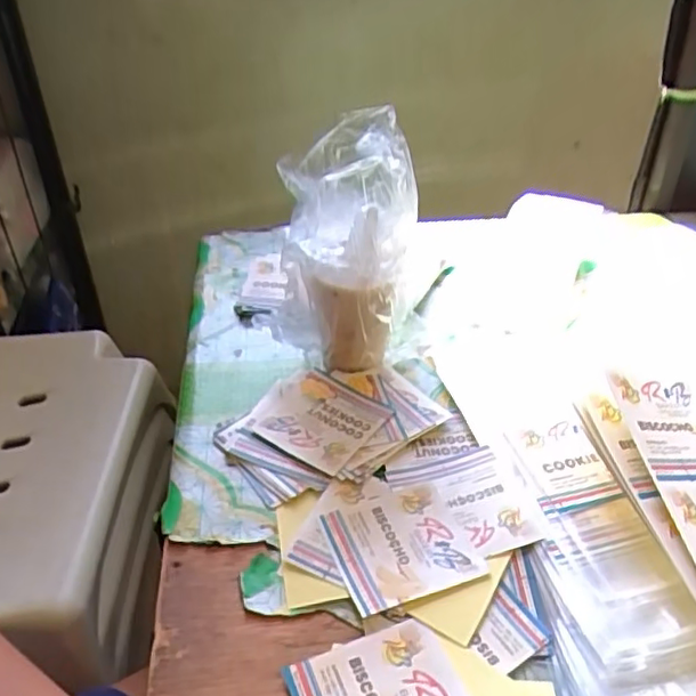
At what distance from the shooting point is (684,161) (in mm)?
684

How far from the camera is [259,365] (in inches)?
19.18

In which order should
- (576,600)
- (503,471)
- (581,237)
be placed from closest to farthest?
(576,600) → (503,471) → (581,237)

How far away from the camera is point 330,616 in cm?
33.9

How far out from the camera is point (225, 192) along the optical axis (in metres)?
0.950

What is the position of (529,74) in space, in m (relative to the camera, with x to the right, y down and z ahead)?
(0.247, -0.370, 0.908)

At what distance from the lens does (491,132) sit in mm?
967

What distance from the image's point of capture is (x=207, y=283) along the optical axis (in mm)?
574

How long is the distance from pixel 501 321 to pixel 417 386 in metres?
0.109

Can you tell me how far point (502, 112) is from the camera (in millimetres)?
935

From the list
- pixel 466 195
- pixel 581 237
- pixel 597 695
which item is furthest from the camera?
pixel 466 195

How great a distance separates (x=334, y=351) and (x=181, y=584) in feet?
0.602

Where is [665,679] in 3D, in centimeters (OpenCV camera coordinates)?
(14.4, 15.1, 30.4)

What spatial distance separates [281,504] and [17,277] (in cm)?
59.1

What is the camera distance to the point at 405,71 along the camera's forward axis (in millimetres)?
749

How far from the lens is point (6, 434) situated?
604 millimetres

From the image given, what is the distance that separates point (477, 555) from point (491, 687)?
6.9 cm

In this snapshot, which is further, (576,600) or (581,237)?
(581,237)

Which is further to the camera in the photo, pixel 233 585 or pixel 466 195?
pixel 466 195

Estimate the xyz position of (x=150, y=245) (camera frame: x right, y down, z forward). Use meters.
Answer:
(-0.307, -0.158, 1.039)

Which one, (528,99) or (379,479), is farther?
(528,99)

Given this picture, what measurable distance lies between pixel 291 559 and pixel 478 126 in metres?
0.756

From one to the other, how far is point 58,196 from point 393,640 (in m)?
0.821
